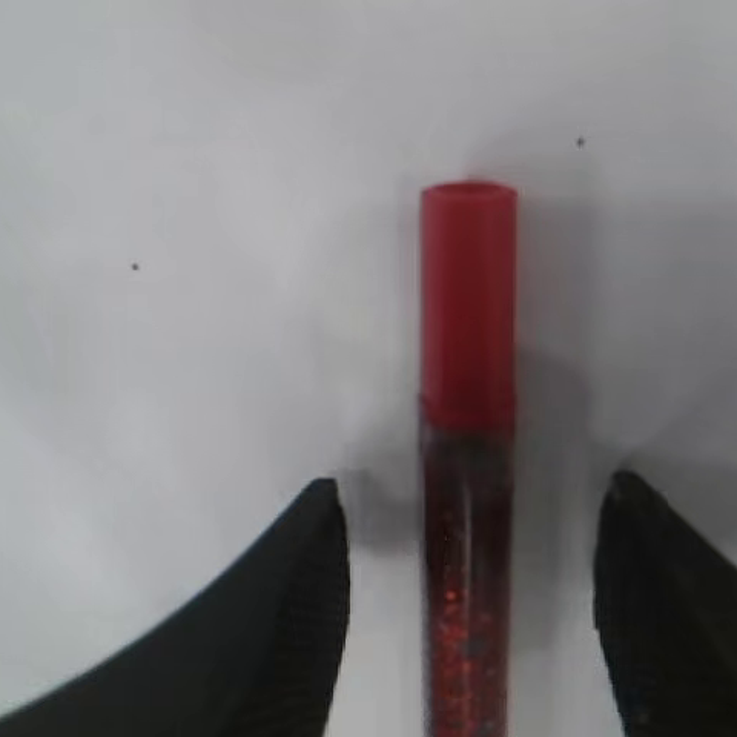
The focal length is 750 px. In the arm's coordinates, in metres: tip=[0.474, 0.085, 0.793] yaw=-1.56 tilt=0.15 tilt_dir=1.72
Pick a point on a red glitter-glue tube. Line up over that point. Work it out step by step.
Red glitter-glue tube: at (469, 461)
Going straight down, the gripper lands at: (467, 497)
Error right in the image ~ 0.001 m
Error up in the image ~ 0.015 m
Image right, in the arm's axes = (cos(yaw), sin(yaw)) = (cos(-1.56), sin(-1.56)) = (0.011, -1.000)
Image up, in the arm's axes = (-sin(yaw), cos(yaw)) = (1.000, 0.011)
Move = error right * image right + error up * image up = 0.001 * (0.011, -1.000) + 0.015 * (1.000, 0.011) = (0.015, -0.001) m
New position = tip + move = (0.474, 0.085) + (0.015, -0.001) = (0.489, 0.084) m
Distance to move = sqrt(0.015**2 + (-0.001)**2) = 0.015 m
Lined up already (within 0.02 m)? 0.015 < 0.02, so yes
